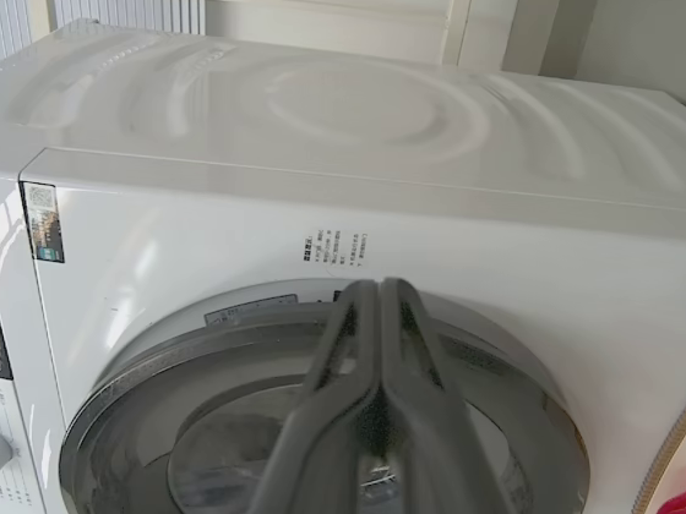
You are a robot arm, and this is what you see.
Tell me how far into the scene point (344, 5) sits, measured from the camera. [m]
That's 1.362 m.
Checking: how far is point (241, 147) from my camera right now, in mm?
That's 505 mm.
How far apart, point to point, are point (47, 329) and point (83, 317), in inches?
Estimated: 1.4 in.
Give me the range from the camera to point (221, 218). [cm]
The camera is 44.4 cm from point (221, 218).
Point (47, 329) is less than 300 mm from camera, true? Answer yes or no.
no
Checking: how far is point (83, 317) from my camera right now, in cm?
That's 49.0 cm.
